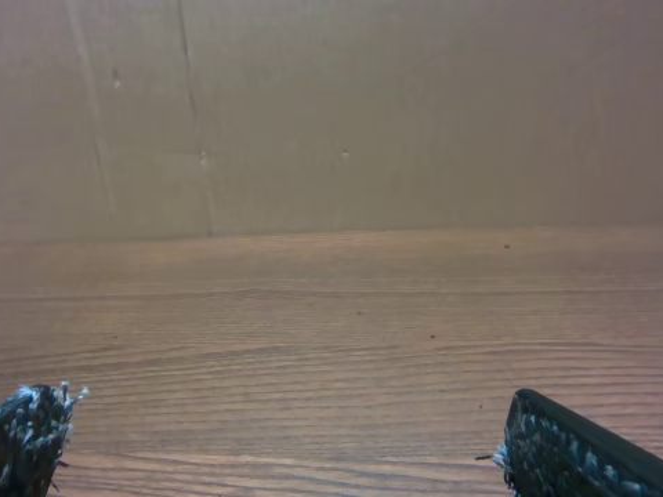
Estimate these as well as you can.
### The surface at (626, 182) or the surface at (129, 336), farther from camera? Reply in plain English.
The surface at (626, 182) is deeper.

### How far from the camera would you say the surface at (105, 454) is? Reply in plain English.
30.2 cm, roughly.

### Tell me the distance from the camera to the surface at (361, 267). Reply in plain English.
It's about 53.7 cm away.

### Could you check if the surface at (477, 196) is closer to the camera than 100 cm? Write 1 for yes and 0 for no.
1

### is the surface at (290, 345) further away than 17 cm from cam
Write 1 for yes and 0 for no.
1

